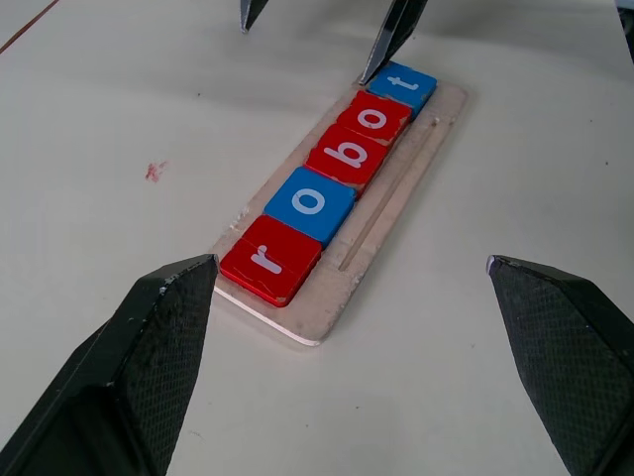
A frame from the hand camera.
pixel (85, 18) minus pixel (255, 363) depth (millimetres): 92
pixel (238, 248) minus pixel (480, 441) depth (millimetres): 28
pixel (200, 124) minus pixel (88, 321) depth (millimetres): 53
